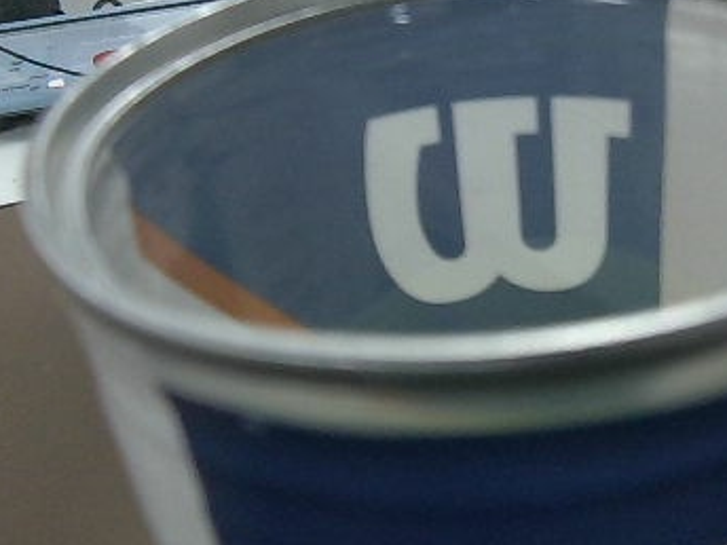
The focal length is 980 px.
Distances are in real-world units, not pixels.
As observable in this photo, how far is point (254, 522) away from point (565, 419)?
0.045m

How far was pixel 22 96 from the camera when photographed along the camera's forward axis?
88.1 cm

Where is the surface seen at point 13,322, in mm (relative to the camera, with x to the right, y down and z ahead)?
(-150, 21, 451)

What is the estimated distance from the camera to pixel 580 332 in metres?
0.100

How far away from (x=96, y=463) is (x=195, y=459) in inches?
10.69

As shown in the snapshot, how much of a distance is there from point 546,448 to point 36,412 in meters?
0.319

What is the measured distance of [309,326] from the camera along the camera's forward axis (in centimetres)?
16.9

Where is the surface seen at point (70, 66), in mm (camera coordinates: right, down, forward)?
(-267, -190, 927)

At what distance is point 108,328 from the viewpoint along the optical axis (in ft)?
0.489

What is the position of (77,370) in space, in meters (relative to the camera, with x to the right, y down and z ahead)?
(-0.113, 0.038, 0.413)

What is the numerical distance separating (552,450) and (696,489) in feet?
0.054

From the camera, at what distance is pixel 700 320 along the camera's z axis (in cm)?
9.9

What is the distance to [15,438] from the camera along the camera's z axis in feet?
1.265

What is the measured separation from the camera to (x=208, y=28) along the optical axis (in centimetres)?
16.2

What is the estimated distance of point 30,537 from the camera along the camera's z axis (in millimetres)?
343

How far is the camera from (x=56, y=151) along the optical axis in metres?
0.200
